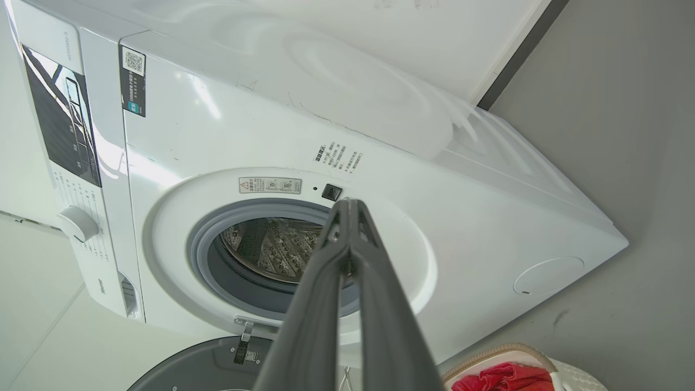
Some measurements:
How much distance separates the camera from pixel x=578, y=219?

Maybe 36.6 cm.

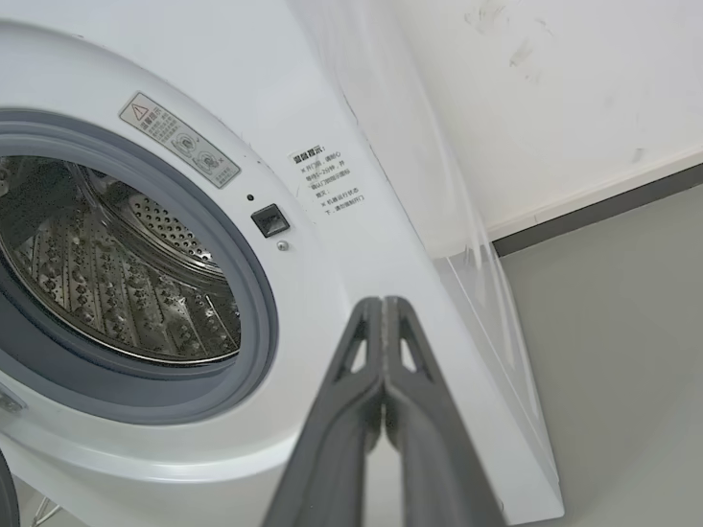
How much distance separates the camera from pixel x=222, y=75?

Maybe 28.7 cm.

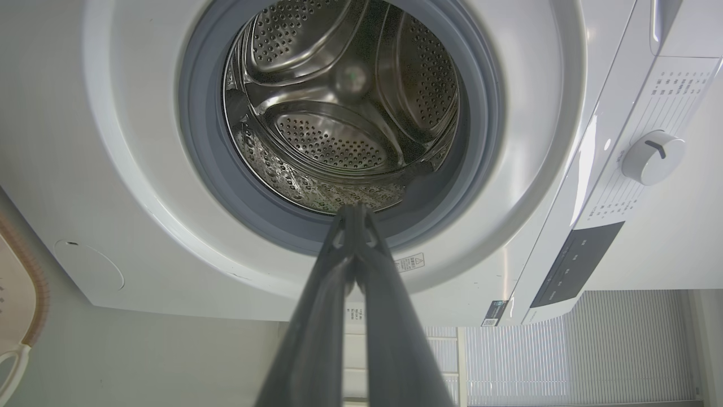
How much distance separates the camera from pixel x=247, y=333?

Maybe 114.6 cm.

